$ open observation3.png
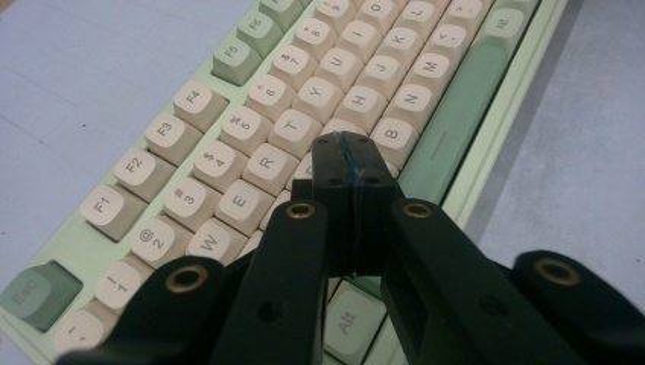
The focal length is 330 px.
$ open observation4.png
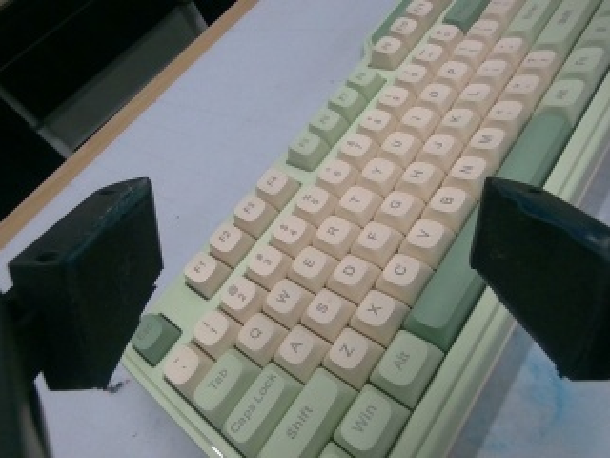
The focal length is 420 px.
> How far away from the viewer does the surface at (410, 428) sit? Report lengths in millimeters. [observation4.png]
137 mm.
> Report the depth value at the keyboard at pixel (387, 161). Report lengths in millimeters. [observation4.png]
205 mm.
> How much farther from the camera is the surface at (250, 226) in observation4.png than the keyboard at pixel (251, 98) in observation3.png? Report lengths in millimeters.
62 mm.
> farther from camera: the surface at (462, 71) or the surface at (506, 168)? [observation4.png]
The surface at (462, 71).
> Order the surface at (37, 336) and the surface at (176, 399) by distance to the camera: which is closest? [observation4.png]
The surface at (37, 336).
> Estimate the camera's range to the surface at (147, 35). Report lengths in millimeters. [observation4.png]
1674 mm.
